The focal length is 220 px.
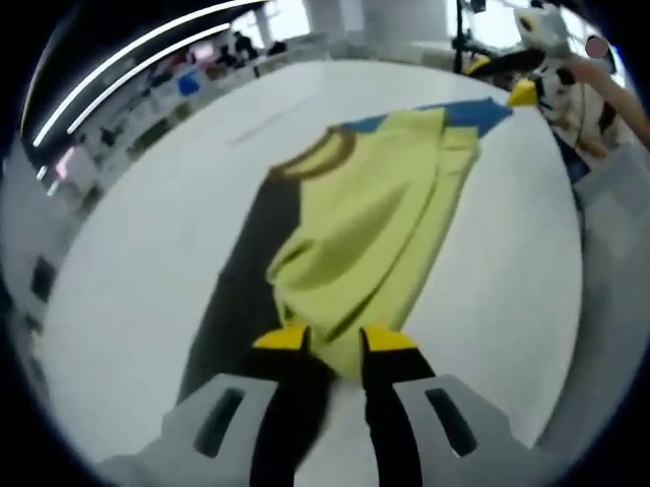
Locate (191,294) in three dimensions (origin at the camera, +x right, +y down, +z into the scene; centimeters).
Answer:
(-14.4, 5.7, 18.1)

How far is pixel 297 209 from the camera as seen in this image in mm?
218

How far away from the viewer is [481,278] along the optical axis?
0.147m

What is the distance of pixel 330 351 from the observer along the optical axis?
0.403ft

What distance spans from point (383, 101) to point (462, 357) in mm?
440

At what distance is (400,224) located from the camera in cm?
18.6

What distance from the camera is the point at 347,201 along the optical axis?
0.660ft

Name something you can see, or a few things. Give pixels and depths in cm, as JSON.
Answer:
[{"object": "white table", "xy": [152, 254], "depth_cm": 22.4}, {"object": "brown collar", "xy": [347, 148], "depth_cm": 26.9}]

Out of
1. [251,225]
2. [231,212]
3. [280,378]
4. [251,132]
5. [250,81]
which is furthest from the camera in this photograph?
[250,81]

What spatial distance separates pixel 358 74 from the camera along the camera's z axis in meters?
0.533

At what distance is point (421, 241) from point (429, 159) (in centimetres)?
12.3

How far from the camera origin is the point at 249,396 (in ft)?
0.161

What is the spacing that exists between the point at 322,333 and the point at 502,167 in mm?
299

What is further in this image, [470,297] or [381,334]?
[470,297]

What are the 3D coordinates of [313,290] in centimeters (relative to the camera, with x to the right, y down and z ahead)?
(-1.4, 3.7, 15.1)

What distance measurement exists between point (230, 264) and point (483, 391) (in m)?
0.246

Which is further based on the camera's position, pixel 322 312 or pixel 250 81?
pixel 250 81

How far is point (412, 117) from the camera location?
0.252 meters
